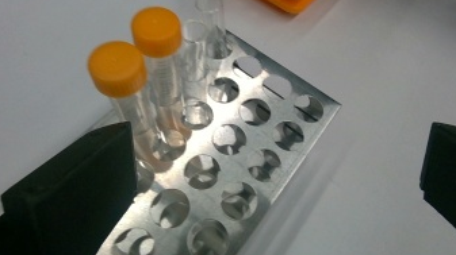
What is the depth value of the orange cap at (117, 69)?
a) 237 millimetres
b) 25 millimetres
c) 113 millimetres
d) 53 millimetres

c) 113 millimetres

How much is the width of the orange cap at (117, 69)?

19 millimetres

